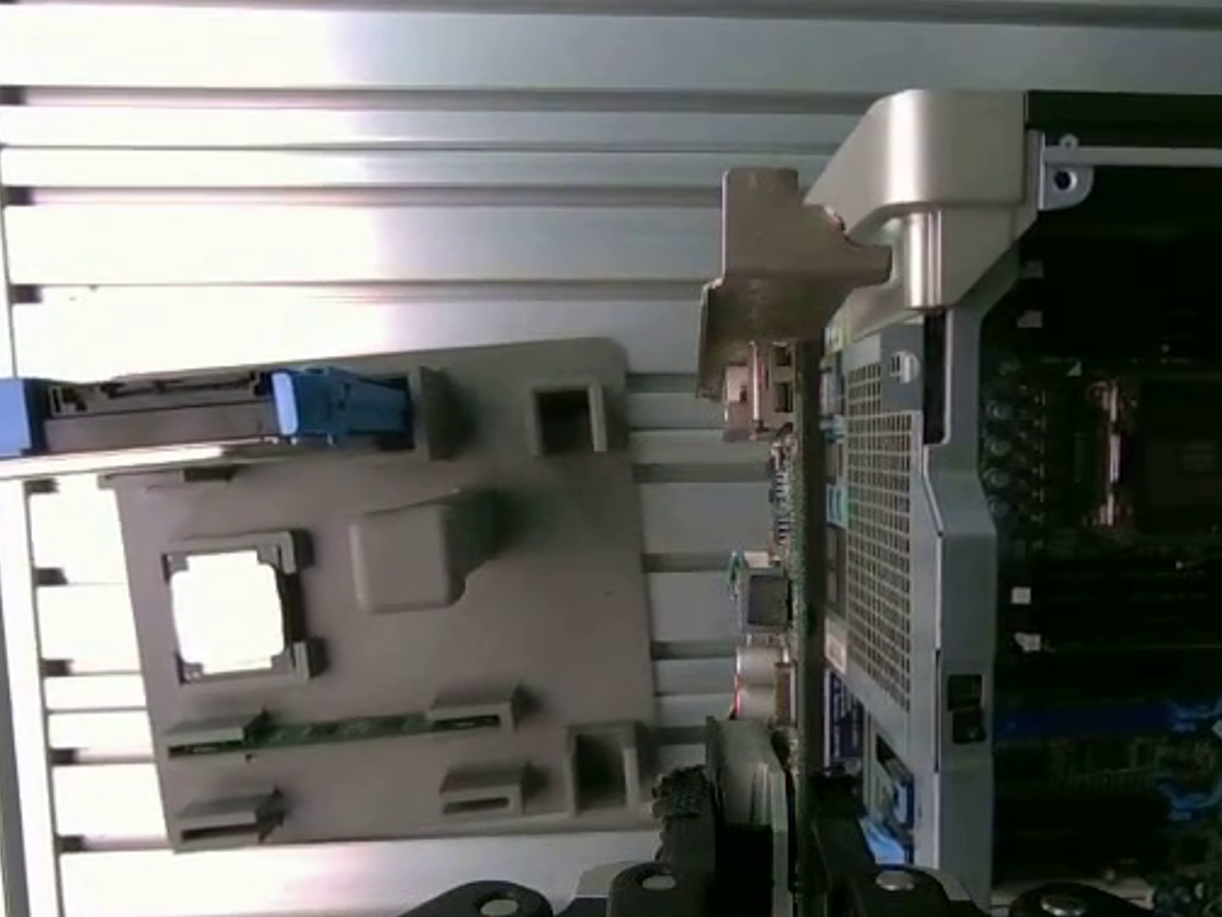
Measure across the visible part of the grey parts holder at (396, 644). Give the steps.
True size ≈ 21.6 cm
Edges: (138, 620), (643, 580)
Apparent size = √((643 - 138)² + (620 - 580)²) = 507 px
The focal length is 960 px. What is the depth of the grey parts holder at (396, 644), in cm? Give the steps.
Distance = focal length × true size / apparent size = 960 × 21.6 / 507 = 40.9 cm
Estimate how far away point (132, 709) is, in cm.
41.7
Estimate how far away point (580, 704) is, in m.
0.42
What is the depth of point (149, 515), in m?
0.40
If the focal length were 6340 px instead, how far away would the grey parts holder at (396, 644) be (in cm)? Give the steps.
Distance = focal length × true size / apparent size = 6340 × 21.6 / 507 = 270.1 cm
